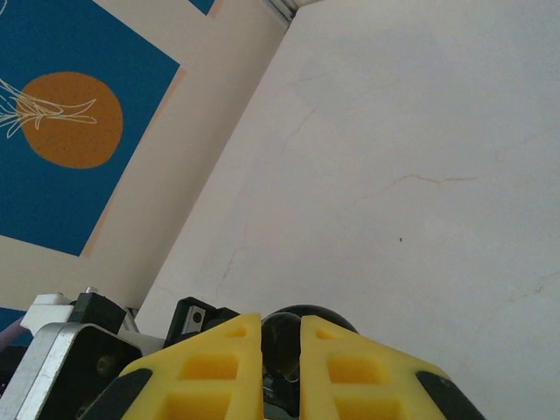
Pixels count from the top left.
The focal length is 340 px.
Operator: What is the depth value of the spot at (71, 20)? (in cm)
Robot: Around 54.5 cm.
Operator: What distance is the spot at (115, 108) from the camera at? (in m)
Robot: The camera is 0.613 m from the spot at (115, 108).
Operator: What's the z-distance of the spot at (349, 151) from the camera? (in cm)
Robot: Roughly 43.4 cm.
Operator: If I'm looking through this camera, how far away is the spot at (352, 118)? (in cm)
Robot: Maybe 45.4 cm.
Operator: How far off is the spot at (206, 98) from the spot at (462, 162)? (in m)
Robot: Just about 0.532 m.
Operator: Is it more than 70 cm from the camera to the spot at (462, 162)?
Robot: no
